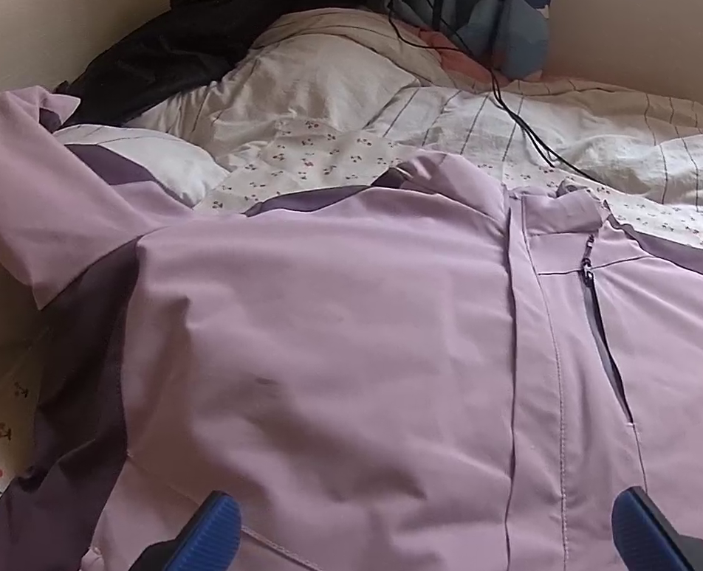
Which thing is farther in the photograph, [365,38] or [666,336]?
[365,38]

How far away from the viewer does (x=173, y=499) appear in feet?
0.522

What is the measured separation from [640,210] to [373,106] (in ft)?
1.259

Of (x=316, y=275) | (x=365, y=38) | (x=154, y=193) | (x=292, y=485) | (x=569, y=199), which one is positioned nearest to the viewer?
(x=292, y=485)

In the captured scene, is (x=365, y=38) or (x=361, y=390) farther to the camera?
(x=365, y=38)

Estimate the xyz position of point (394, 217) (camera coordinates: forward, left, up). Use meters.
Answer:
(0.333, -0.031, 0.050)

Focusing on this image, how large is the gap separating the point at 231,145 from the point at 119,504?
473mm

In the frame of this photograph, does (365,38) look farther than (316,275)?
Yes

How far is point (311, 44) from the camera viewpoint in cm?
63.3

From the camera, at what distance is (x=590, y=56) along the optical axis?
0.764 metres

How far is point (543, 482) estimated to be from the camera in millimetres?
169

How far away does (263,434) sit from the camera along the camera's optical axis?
16.4 centimetres

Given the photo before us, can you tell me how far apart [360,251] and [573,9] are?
84.8cm

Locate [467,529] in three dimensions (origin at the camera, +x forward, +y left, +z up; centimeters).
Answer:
(14.9, -4.2, -9.1)

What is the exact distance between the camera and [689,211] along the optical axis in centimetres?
47.6

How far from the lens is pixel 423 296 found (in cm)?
23.2

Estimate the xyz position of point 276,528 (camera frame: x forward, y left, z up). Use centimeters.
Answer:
(14.5, 3.0, -8.5)

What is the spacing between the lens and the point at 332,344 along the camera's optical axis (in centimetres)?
19.4

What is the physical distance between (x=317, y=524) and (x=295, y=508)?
10 mm

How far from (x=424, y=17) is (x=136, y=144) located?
2.040 feet

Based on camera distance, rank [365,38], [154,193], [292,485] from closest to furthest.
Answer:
[292,485], [154,193], [365,38]

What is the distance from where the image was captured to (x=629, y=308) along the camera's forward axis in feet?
0.875

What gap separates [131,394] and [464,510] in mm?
149
